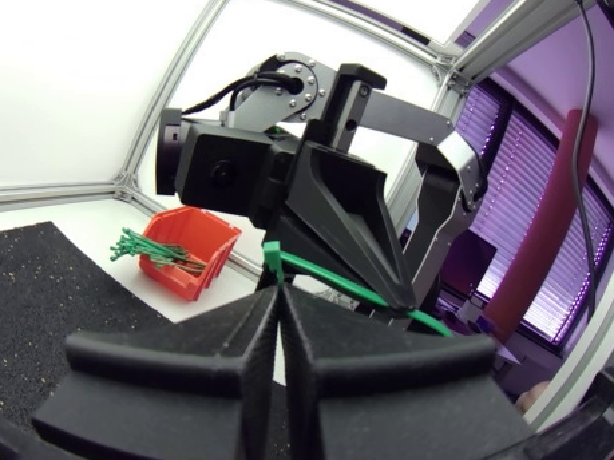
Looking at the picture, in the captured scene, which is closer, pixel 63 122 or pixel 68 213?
pixel 63 122

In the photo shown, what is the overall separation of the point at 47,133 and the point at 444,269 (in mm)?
2017

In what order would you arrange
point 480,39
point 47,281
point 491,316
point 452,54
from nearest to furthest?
point 47,281 < point 480,39 < point 452,54 < point 491,316

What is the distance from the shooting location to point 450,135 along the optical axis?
0.328 meters

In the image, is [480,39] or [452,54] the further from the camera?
[452,54]

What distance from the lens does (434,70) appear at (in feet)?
2.270

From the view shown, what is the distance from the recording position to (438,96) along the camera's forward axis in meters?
0.694

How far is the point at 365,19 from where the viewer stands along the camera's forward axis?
2.211 ft

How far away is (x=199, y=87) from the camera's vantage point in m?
0.761

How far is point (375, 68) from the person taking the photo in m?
0.719

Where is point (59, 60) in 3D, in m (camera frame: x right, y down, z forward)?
(-0.482, -0.330, 0.376)

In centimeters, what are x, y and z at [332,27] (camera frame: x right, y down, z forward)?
(8.3, -55.7, 70.5)

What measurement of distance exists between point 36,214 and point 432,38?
1027 mm

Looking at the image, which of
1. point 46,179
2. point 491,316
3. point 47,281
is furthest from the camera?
point 491,316

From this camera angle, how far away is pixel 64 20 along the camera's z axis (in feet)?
1.069

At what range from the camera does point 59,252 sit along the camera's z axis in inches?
15.70

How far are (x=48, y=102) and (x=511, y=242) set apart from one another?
320.6cm

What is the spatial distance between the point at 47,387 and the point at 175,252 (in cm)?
46.8

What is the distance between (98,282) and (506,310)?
7.582 ft

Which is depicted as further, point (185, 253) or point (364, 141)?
point (364, 141)

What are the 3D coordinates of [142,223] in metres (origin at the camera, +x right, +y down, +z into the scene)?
(-0.439, -0.012, 0.729)

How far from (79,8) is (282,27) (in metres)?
0.548

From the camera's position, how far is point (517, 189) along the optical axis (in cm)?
232.2
